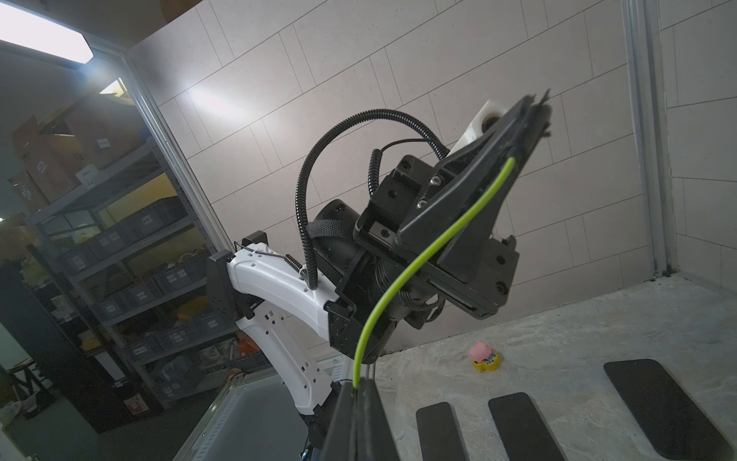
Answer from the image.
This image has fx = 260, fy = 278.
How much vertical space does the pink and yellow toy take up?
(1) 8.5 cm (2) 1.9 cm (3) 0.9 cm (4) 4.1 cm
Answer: (4)
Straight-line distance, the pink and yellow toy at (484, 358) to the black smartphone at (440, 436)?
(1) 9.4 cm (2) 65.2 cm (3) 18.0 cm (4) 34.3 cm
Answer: (3)
